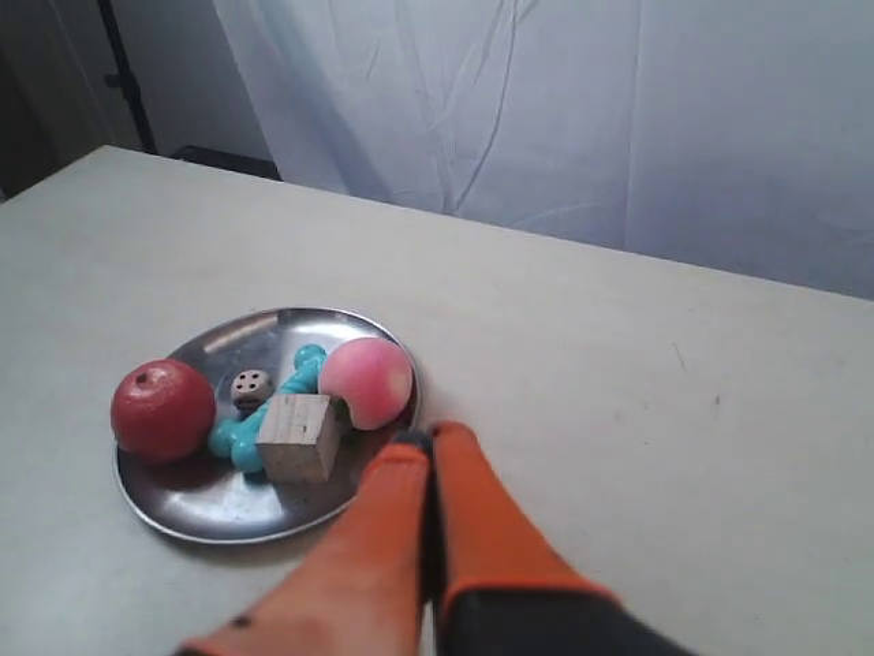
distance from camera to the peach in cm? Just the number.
53.5
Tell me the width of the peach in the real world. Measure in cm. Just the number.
7.4
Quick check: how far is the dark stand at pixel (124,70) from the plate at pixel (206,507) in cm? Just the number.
82.6
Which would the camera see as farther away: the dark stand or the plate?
dark stand
